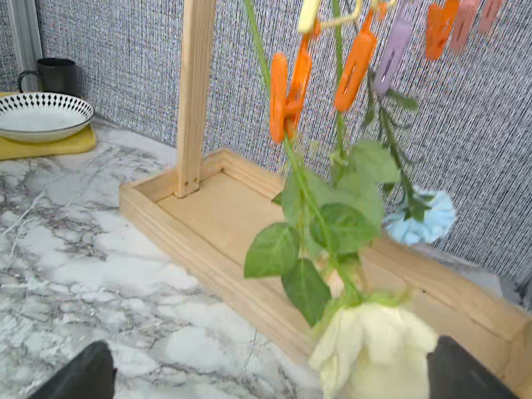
[request] Looking at this frame, how far are the fingertips from the flowers at pixel [343, 228]? A rough figure will do.
[reply] About 6 in
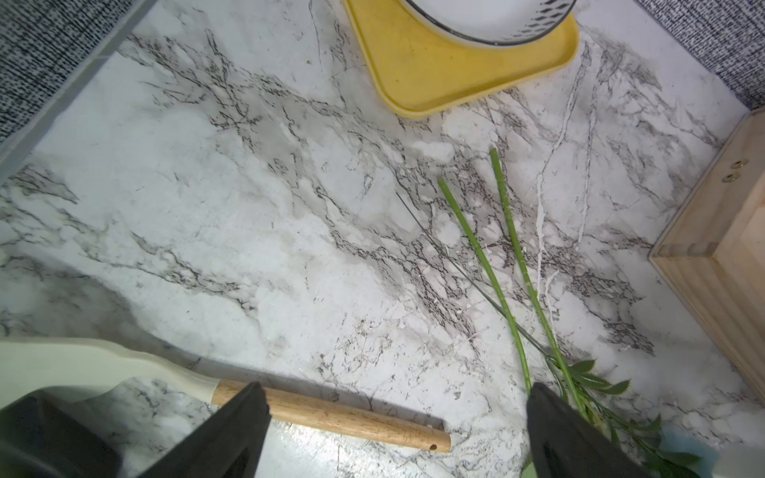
[request] Looking at this frame, how far are the fingertips from the bare stems at pixel [484, 264]? A rough figure will do.
[reply] About 7 in
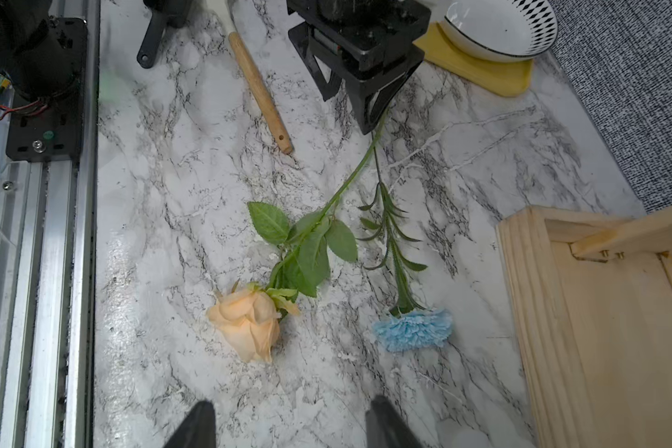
[request] Looking at this frame, how far are the fingertips from the blue flower at pixel [413, 330]? A rough figure will do.
[reply] About 9 in
